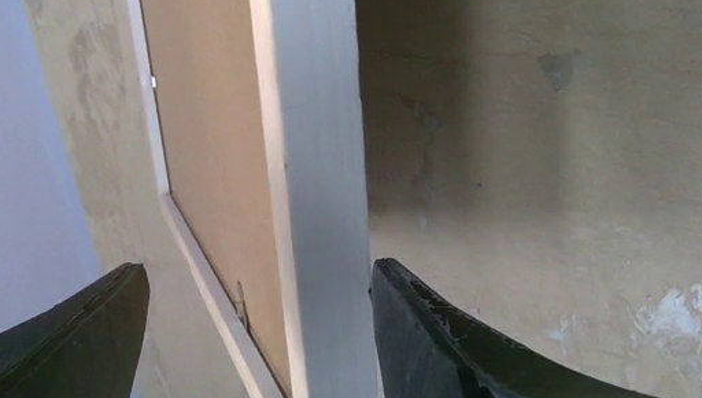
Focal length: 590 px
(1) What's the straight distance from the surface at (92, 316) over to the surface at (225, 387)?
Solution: 0.440 meters
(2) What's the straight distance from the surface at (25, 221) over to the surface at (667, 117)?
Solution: 0.585 meters
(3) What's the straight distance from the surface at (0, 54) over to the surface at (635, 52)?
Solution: 0.585 meters
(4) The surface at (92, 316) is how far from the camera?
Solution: 0.101 meters
